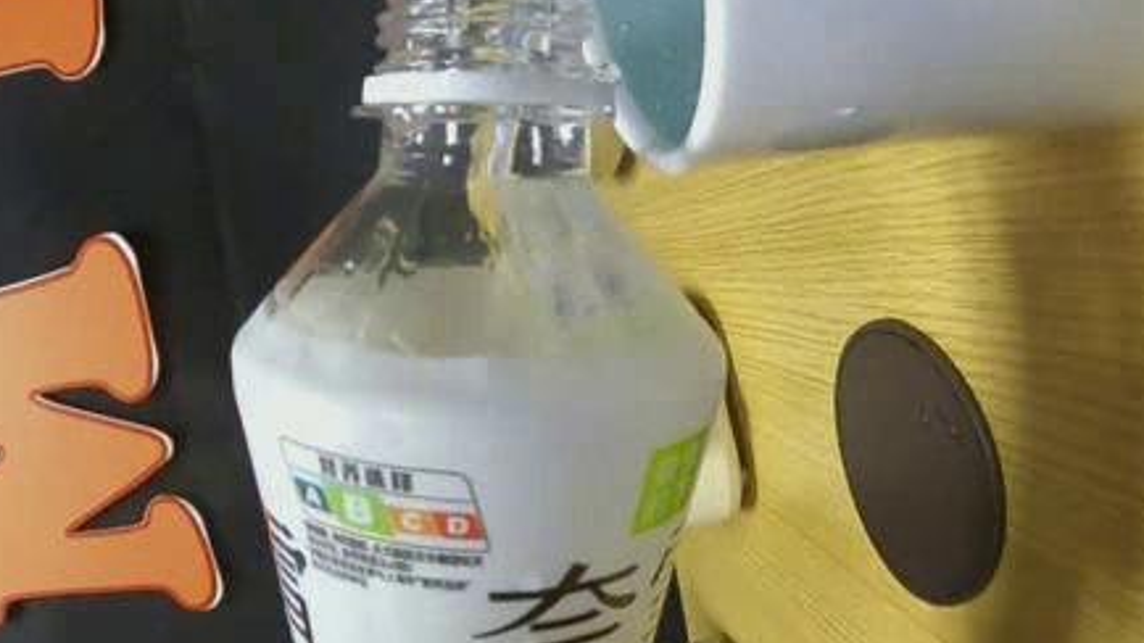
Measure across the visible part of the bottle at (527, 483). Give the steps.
Real span ≈ 4.8 cm
Edges: (271, 526), (700, 455)
Apparent span = √((700 - 271)² + (526 - 455)²) = 435 px
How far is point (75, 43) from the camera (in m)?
0.590
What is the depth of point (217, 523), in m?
0.628
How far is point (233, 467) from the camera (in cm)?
62.3
